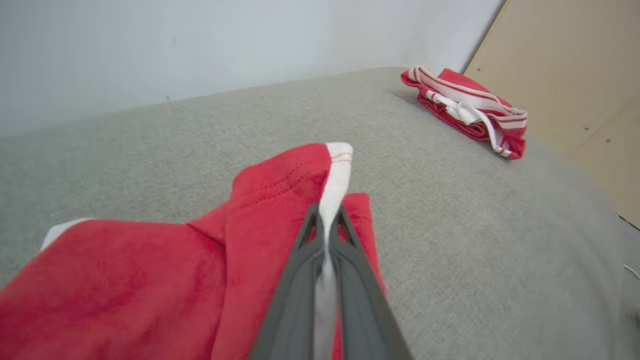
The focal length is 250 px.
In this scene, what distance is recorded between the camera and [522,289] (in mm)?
178

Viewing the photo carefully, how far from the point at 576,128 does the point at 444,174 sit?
1.120m

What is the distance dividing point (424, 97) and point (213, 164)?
300 millimetres

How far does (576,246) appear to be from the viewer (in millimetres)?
237

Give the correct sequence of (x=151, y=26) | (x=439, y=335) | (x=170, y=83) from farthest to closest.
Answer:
(x=170, y=83) → (x=151, y=26) → (x=439, y=335)

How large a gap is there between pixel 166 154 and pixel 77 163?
0.062 meters

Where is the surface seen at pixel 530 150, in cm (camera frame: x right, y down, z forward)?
(32.3, -3.5, 36.5)

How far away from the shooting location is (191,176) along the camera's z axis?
7.25 inches

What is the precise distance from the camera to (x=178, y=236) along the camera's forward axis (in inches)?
5.02

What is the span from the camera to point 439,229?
0.193 metres

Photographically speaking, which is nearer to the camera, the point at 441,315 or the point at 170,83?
the point at 441,315

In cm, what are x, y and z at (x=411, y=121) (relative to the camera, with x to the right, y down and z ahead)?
(11.9, -6.7, 31.5)

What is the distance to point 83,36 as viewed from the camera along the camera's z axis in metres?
0.309

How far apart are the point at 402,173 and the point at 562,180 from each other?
0.280m

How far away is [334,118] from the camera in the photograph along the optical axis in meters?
0.279

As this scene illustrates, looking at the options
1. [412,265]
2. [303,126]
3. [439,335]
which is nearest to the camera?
[439,335]

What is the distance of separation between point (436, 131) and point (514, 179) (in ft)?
0.343

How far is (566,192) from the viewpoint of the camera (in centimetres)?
30.6

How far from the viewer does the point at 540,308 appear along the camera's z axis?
17.2 cm

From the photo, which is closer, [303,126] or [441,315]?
[441,315]

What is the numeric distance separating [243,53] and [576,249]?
21.79 inches

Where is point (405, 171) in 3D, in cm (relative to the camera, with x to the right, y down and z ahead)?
(8.3, -0.2, 23.4)

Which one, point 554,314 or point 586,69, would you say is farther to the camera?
point 586,69
